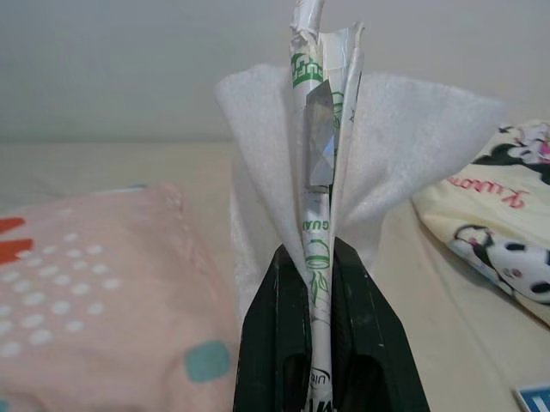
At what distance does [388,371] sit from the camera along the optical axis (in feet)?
0.204

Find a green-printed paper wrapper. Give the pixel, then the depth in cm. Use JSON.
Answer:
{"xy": [317, 214], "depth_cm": 8.2}

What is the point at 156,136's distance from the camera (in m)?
0.923

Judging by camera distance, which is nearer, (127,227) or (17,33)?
(127,227)

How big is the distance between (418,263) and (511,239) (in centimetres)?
12.8

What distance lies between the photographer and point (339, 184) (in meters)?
0.088

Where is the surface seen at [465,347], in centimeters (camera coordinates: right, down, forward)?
(23.0, 17.6, 42.3)

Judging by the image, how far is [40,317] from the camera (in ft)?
1.012

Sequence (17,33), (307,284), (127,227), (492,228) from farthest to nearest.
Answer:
1. (17,33)
2. (492,228)
3. (127,227)
4. (307,284)

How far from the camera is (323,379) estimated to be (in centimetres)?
7.1

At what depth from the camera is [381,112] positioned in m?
0.107

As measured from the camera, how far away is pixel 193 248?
18.32 inches

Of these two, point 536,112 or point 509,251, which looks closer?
point 509,251

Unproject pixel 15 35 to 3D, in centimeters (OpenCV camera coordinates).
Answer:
(-61.4, -39.3, 81.7)

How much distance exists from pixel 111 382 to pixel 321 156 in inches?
12.01

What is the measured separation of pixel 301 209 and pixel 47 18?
987 mm

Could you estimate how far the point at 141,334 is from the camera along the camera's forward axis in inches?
12.52

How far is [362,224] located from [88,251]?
0.349 metres

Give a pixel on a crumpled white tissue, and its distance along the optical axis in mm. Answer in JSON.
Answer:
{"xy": [361, 163], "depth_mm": 103}
